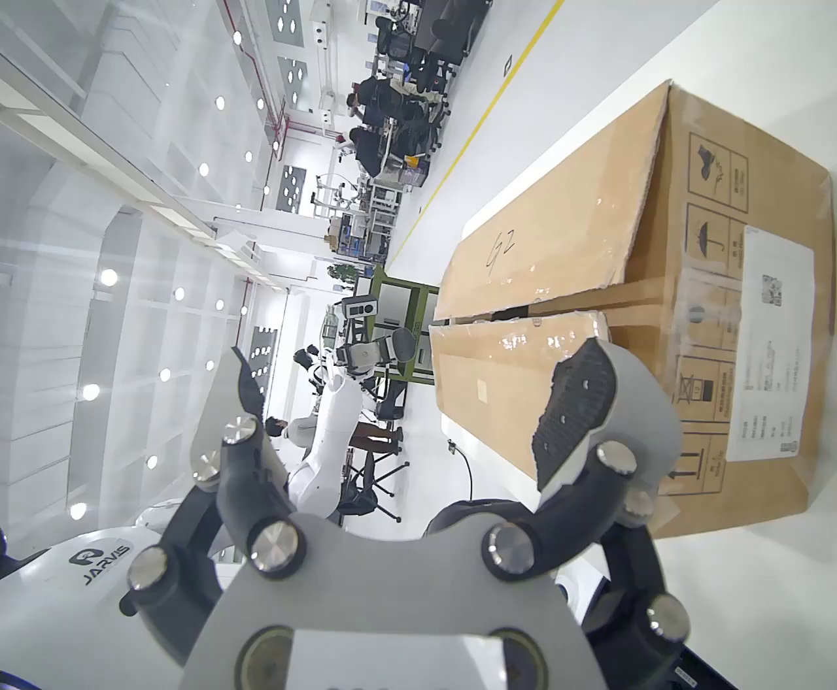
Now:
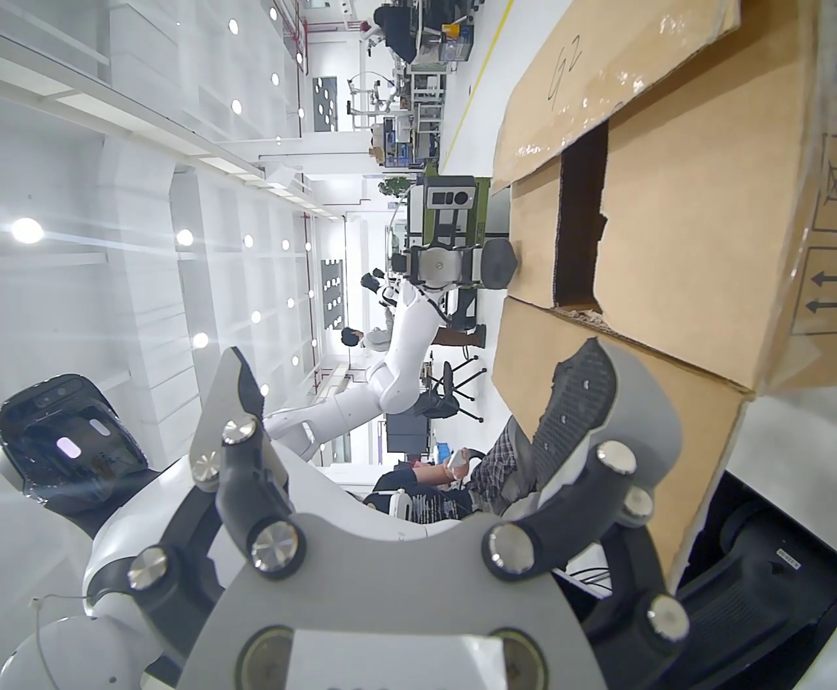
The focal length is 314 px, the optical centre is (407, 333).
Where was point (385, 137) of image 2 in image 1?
[341, 229]
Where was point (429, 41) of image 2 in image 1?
[392, 165]
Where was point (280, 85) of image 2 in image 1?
[251, 163]
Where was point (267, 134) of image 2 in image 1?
[228, 200]
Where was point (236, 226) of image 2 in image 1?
[170, 277]
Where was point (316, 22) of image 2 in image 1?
[297, 121]
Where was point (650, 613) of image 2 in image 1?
on the gripper
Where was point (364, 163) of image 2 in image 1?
[318, 246]
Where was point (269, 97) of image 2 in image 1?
[239, 170]
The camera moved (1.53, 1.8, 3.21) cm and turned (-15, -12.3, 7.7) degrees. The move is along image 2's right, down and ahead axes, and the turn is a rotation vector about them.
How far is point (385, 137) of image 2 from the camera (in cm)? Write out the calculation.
In image 1: (341, 229)
Lens distortion: small
Without the rotation = (341, 229) rotated by (15, 12.3, -7.7) degrees = (385, 138)
Parallax in y = 138 − 137 = 1 px, too small to triangulate
Depth ≈ 519.6 cm
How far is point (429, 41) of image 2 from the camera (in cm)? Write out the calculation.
In image 1: (392, 165)
Lens distortion: too large to triangulate
Depth ≈ 337.5 cm
